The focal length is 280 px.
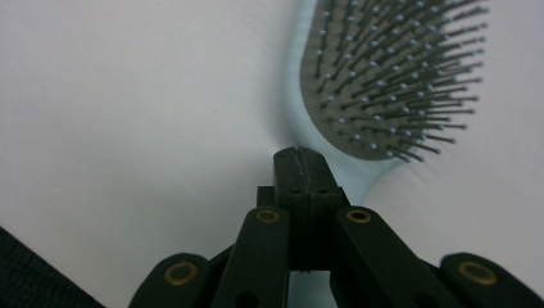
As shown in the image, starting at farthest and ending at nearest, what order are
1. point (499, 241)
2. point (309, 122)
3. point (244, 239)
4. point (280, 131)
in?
point (499, 241) → point (280, 131) → point (309, 122) → point (244, 239)

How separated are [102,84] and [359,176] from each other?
11.1 centimetres

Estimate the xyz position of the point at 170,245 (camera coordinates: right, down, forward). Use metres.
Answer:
(-0.042, 0.038, 0.114)

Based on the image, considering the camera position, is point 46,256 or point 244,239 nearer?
point 244,239

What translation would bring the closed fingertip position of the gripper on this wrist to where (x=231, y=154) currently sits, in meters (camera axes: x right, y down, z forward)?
(-0.026, -0.006, 0.010)

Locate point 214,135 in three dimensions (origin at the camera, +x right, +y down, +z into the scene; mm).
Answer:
(-25, -8, 122)

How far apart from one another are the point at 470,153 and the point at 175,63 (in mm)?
154

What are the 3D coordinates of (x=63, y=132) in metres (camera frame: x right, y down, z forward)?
(-0.084, -0.008, 0.111)

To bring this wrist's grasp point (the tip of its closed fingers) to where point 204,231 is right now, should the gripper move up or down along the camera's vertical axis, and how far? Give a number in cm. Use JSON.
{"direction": "down", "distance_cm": 2.6}

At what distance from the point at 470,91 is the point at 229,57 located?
130mm

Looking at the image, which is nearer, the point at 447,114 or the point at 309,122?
the point at 309,122

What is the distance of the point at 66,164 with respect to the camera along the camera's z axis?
0.362 ft

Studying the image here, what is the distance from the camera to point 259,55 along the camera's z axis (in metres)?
0.129

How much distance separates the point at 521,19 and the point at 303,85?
15.1 cm

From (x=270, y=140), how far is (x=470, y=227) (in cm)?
11.3

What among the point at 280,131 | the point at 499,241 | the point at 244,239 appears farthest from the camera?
the point at 499,241

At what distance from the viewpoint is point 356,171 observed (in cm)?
10.5

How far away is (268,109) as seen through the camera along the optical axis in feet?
0.418

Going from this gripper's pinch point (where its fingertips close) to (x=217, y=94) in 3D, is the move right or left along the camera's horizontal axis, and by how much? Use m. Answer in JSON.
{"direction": "left", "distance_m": 0.033}

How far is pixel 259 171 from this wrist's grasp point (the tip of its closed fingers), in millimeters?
18

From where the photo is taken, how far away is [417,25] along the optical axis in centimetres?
10.4

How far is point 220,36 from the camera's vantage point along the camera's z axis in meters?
0.127

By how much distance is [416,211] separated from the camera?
0.138 metres

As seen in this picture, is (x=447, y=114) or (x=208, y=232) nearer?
(x=208, y=232)

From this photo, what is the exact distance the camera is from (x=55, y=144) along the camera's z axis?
0.362ft

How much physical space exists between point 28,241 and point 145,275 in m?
0.045

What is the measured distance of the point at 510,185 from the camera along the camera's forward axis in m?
0.149
